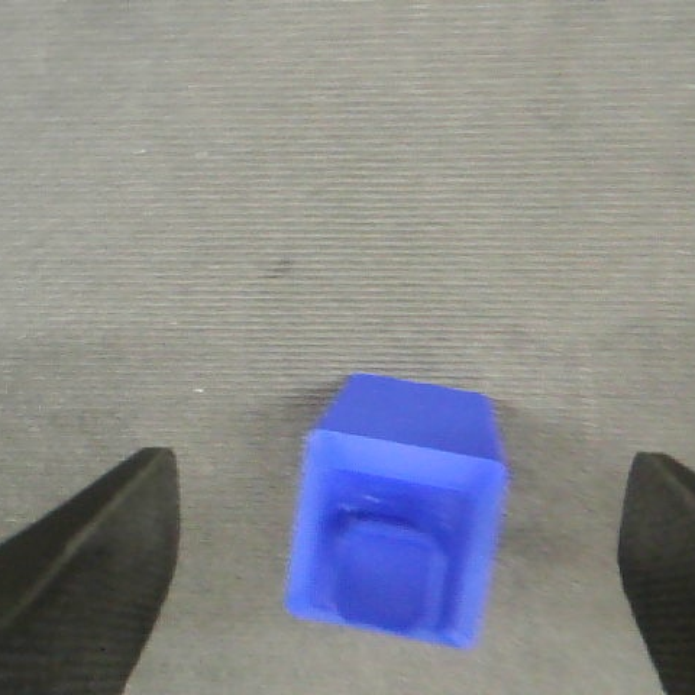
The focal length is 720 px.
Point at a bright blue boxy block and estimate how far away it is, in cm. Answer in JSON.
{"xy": [403, 477], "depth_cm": 15.7}
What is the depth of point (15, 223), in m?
0.239
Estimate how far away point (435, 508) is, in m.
0.156
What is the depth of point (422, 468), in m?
0.156
